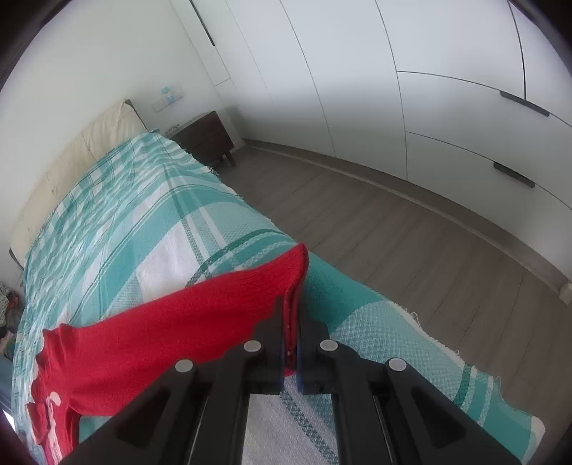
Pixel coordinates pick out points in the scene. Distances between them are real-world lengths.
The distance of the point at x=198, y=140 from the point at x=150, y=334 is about 57 in.
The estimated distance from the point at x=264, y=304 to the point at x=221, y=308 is 1 in.
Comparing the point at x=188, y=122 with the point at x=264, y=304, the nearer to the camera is the point at x=264, y=304.
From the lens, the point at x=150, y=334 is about 5 in away.
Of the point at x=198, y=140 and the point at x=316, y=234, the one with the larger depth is the point at x=198, y=140.
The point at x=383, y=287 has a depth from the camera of 24 in.
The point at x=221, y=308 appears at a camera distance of 5 in.
